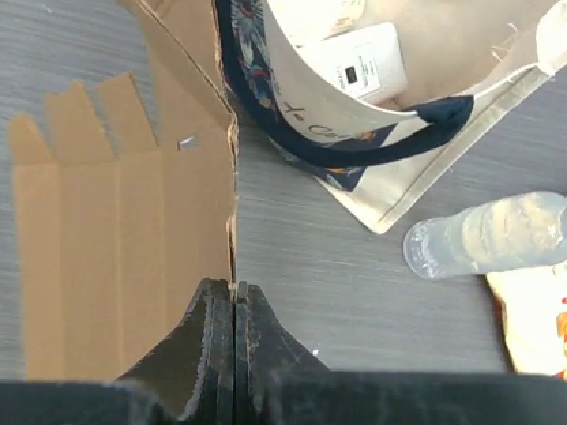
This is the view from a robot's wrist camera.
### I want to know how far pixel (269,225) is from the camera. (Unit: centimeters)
Estimated at 52.7 cm.

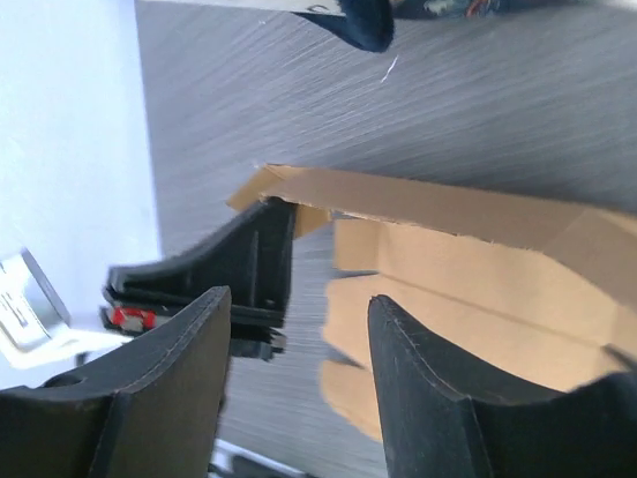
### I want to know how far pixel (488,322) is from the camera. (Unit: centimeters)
Estimated at 32.4 cm.

